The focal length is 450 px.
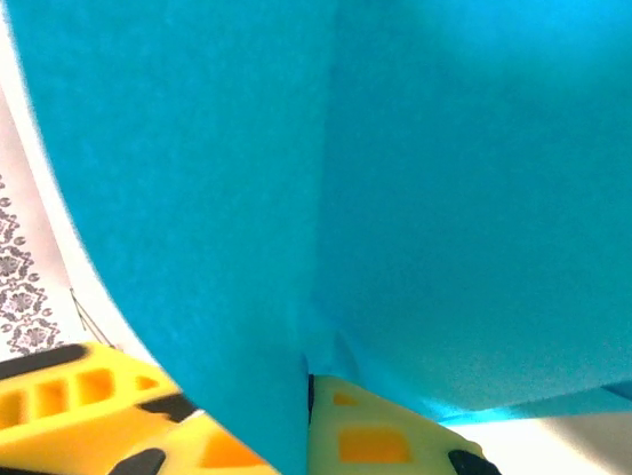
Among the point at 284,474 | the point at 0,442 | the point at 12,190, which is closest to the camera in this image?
the point at 284,474

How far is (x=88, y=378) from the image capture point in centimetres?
13.4

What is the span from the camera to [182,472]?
5.9cm

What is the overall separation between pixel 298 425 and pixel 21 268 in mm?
716

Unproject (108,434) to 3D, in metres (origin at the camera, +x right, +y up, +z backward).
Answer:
(-0.063, -0.059, -0.134)

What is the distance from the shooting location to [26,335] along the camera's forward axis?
0.665m

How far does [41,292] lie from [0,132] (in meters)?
0.237

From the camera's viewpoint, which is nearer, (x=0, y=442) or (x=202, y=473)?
(x=202, y=473)

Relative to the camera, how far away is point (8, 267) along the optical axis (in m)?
0.634

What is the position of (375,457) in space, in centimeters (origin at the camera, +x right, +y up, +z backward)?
(1.0, -3.6, -7.4)

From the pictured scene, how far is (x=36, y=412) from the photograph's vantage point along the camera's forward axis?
12.6cm

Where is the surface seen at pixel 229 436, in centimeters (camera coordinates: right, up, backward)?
(-1.4, -3.2, -7.2)

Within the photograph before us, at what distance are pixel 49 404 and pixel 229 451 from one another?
0.088m

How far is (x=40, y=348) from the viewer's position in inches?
26.75

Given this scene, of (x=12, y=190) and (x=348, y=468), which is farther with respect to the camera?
(x=12, y=190)

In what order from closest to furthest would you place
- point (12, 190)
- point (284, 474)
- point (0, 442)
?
point (284, 474) < point (0, 442) < point (12, 190)

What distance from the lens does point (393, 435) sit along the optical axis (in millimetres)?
71

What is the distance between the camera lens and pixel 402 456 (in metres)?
0.070

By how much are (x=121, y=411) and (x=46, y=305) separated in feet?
2.146

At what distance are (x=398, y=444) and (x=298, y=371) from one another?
0.024 meters

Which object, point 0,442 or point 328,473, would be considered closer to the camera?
point 328,473

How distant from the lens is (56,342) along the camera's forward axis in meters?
0.693
